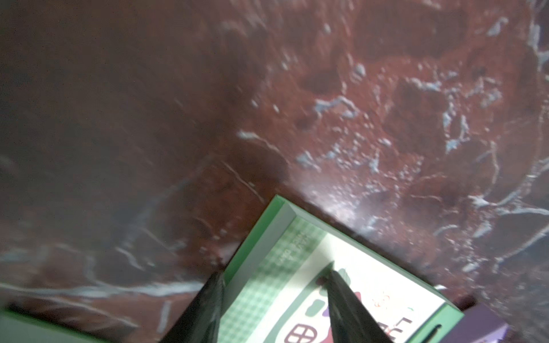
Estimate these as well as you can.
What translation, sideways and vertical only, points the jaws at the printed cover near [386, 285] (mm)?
62 to the right, then 12 down
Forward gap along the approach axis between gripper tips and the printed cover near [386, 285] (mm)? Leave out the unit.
5
